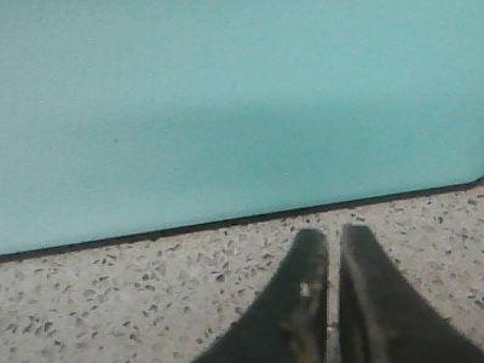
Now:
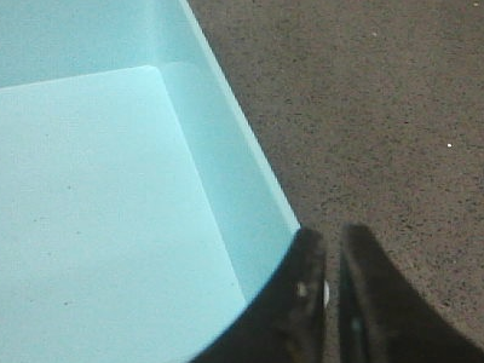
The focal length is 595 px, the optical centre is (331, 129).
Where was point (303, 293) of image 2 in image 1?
on the gripper
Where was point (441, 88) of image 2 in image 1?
out of view
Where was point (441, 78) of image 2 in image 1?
out of view
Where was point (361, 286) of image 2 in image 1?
on the gripper
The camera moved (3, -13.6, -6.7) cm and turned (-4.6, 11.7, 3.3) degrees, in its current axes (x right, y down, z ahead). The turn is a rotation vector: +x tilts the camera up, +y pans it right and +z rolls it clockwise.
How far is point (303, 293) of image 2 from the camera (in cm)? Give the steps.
Same point in image 1: it moves with the camera, so can't triangulate
Depth by eye ≈ 8.5 cm
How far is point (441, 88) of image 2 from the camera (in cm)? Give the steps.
Same point in image 1: out of view, so can't triangulate
Depth by eye ≈ 48.9 cm
